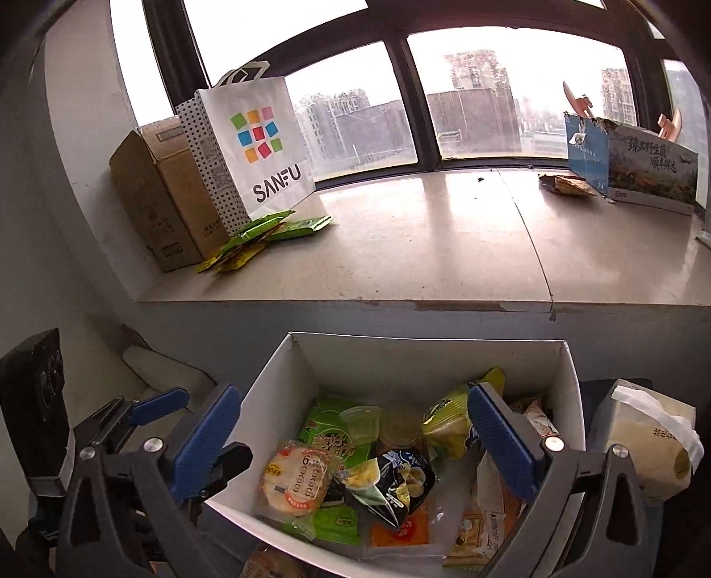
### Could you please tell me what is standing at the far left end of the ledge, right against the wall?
It is a plain brown cardboard box.

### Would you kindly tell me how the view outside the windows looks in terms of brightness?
Very bright, hazy and washed out.

### How much farther from the viewer is the white cardboard box at 427,352 than the surface at 527,452? A rough figure will do. Reply in plain English.
By about 19 centimeters.

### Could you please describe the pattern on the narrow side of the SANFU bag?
The narrow side of the bag is white with small dark dots.

